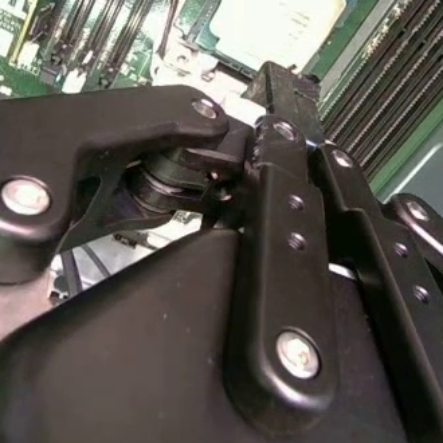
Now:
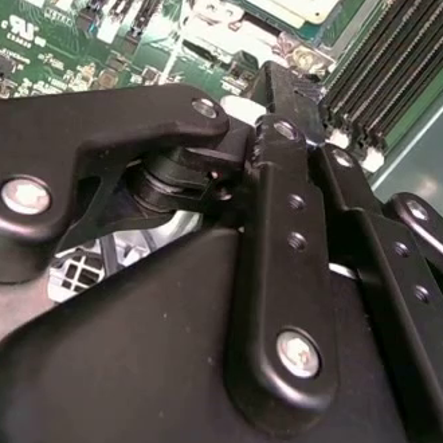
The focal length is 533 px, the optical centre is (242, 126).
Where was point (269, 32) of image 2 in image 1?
[243, 83]
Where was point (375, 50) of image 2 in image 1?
[355, 99]
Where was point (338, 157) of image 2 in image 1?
on the gripper
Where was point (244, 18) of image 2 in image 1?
[218, 68]
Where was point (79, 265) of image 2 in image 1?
hidden
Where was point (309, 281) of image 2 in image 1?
on the gripper
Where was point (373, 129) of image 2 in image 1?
hidden
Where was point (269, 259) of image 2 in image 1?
on the gripper
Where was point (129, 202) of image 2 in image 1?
on the gripper
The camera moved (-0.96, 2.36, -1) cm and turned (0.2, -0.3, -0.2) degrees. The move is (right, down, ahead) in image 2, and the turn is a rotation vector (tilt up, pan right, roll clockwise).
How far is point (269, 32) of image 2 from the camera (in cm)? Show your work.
Match in image 1: (243, 83)
Lens distortion: small
Corrected for the turn = (243, 83) rotated by (-0.2, 0.3, 0.2) degrees = (246, 85)
Shift in y = 85 - 32 = 53 px
Pixels from centre = 85 - 126 = -41 px
Depth = (focal length * move down - pixels from centre * move ahead) / shift = (533 * 2.36 - (-41) * (-1)) / 53 = (1257.88 - 41) / 53 = 1216.88 / 53 = 23.0 cm
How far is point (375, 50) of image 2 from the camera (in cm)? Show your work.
Match in image 1: (355, 99)
Lens distortion: small
Corrected for the turn = (355, 99) rotated by (-0.2, 0.3, 0.2) degrees = (358, 101)
Shift in y = 101 - 50 = 51 px
Pixels from centre = 101 - 126 = -25 px
Depth = (focal length * move down - pixels from centre * move ahead) / shift = (533 * 2.36 - (-25) * (-1)) / 51 = (1257.88 - 25) / 51 = 1232.88 / 51 = 24.2 cm
